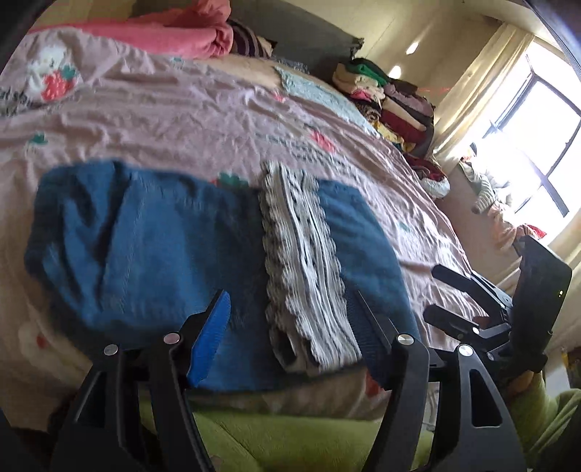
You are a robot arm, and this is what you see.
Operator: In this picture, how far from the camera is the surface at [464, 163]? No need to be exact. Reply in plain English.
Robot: In this image, the depth of the surface at [464, 163] is roughly 145 cm.
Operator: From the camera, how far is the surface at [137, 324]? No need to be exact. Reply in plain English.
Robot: The photo places the surface at [137, 324] at a depth of 9 cm.
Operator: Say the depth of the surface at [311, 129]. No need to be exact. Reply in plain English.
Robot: The camera sees the surface at [311, 129] at a depth of 44 cm.
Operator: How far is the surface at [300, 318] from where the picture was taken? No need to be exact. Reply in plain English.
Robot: The camera sees the surface at [300, 318] at a depth of 15 cm.
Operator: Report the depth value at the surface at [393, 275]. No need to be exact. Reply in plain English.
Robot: From the lens, the surface at [393, 275] is about 24 cm away.
